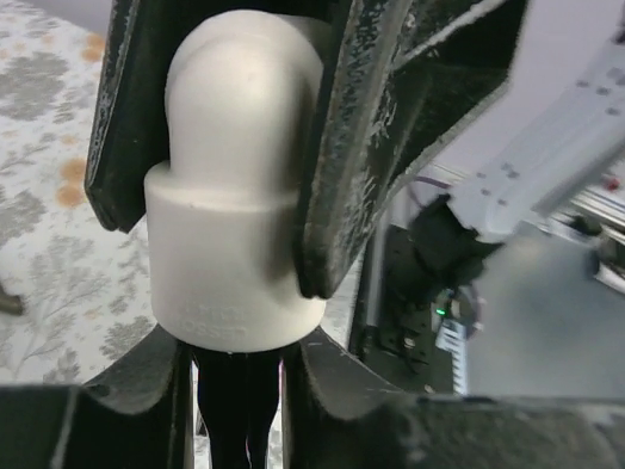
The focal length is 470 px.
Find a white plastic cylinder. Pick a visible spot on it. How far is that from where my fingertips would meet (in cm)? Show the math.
Where the fingertips would meet: at (244, 304), depth ≈ 14.9 cm
White plastic cylinder: at (245, 73), depth ≈ 7.4 cm
Forward = object depth − fingertip depth = 7.4 − 14.9 = -7.5 cm
Right of the fingertips ≈ 0.1 cm
Down from the fingertips ≈ -4.6 cm
Distance = √(forward² + right² + down²) = √((-7.5)² + 0.1² + (-4.6)²) = 8.8 cm
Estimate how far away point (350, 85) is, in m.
0.07
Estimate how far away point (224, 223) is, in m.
0.08
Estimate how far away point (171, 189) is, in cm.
8.2
